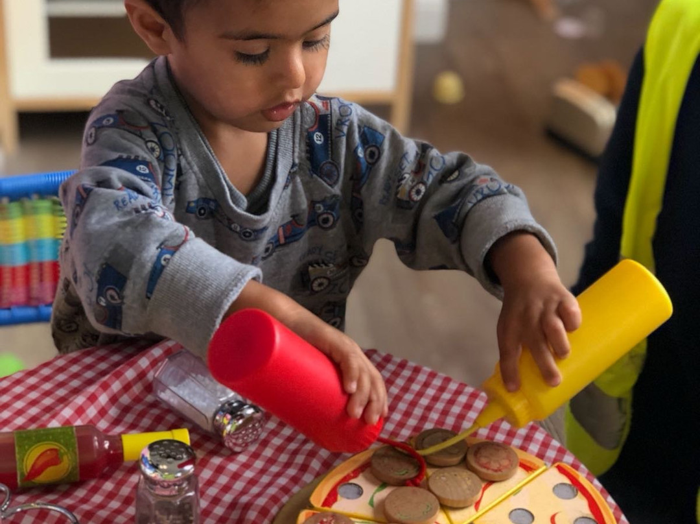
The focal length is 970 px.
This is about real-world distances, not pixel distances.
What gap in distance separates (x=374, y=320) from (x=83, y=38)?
3.77 ft

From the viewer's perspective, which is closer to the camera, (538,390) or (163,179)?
(538,390)

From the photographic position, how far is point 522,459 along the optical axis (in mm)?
706

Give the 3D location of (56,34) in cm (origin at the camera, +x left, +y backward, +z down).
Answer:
(75, -246, -58)

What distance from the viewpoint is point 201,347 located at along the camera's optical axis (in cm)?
62

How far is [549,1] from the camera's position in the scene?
3566 millimetres

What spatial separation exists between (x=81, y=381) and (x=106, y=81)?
1800 millimetres

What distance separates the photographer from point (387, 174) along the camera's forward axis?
0.89 metres

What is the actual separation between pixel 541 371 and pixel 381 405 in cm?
12

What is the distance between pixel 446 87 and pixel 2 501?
2.38m

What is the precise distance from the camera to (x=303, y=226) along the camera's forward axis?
2.96ft

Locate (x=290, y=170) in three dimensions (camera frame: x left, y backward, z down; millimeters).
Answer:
(54, -874, -82)

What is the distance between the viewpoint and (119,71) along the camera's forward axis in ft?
8.02

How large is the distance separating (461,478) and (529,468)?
0.19ft

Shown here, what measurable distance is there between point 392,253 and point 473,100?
90 centimetres

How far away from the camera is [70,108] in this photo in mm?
2498

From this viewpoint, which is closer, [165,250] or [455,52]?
[165,250]

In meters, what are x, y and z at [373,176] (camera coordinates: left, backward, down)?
(-0.02, -0.89, -0.08)

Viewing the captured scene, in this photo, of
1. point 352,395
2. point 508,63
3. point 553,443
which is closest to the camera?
point 352,395

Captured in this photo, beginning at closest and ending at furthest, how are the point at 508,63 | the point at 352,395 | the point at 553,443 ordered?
the point at 352,395
the point at 553,443
the point at 508,63

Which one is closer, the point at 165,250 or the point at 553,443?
the point at 165,250

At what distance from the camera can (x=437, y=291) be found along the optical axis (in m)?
2.04

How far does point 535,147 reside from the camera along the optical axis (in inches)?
103
